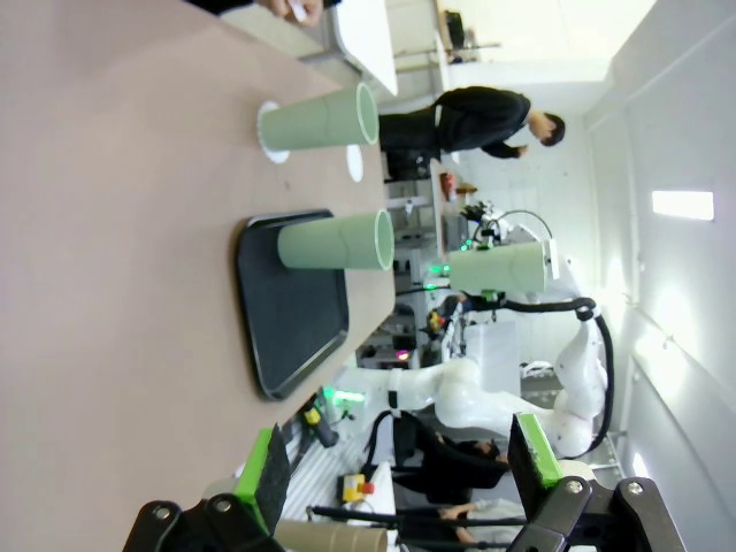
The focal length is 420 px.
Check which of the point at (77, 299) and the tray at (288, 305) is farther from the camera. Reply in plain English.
Comparing the point at (77, 299) with the tray at (288, 305), the object at greater depth is the tray at (288, 305).
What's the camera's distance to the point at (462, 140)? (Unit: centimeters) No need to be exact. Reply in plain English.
The point at (462, 140) has a depth from the camera of 250 cm.
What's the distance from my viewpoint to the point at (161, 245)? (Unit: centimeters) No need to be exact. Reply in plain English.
The point at (161, 245) appears at a camera distance of 40 cm.
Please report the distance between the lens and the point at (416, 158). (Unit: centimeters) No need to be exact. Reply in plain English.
The point at (416, 158) appears at a camera distance of 319 cm.
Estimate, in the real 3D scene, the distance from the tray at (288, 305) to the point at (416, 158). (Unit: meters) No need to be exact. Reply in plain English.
The 3D distance between the tray at (288, 305) and the point at (416, 158) comes to 2.79 m.
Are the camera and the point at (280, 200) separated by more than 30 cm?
yep
